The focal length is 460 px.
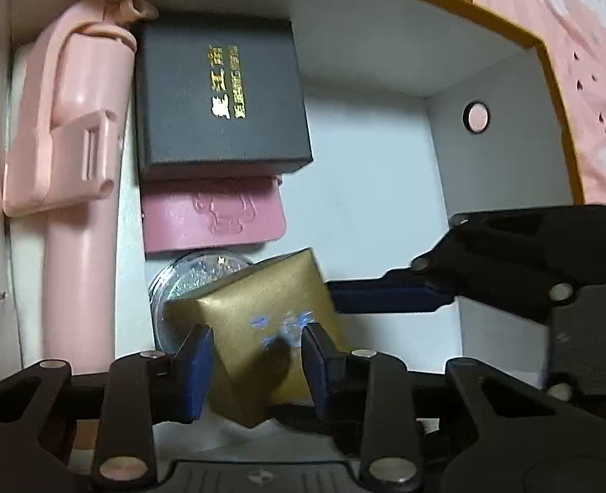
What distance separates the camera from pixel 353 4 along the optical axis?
19.8cm

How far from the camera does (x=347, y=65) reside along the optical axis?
0.864ft

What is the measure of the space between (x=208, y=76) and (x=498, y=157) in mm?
206

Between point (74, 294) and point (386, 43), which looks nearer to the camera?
point (74, 294)

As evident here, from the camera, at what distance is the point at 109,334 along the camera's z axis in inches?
6.13

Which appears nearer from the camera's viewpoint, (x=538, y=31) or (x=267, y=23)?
(x=267, y=23)

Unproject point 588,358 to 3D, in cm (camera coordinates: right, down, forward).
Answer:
(8.7, 3.5, 11.6)

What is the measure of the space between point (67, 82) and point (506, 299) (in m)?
0.177

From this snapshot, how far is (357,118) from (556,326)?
0.684 feet

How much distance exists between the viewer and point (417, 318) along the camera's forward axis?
302mm

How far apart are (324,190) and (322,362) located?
175 millimetres

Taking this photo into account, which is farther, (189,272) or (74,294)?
(189,272)

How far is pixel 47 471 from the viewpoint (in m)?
0.054

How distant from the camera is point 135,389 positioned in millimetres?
84

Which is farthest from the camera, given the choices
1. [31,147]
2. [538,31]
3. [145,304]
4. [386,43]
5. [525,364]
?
[538,31]

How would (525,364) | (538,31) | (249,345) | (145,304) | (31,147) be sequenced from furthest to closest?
(538,31), (525,364), (145,304), (249,345), (31,147)

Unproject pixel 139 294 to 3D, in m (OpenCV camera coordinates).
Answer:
(-0.068, 0.021, 0.182)

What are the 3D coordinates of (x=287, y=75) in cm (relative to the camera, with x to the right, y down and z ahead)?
(-0.6, -7.9, 20.3)

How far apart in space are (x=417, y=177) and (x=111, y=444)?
0.295 m

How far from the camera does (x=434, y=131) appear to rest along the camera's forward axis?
335 mm

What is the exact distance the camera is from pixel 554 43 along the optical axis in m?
0.567

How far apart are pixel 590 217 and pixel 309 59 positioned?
176mm

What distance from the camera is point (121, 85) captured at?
0.162 metres
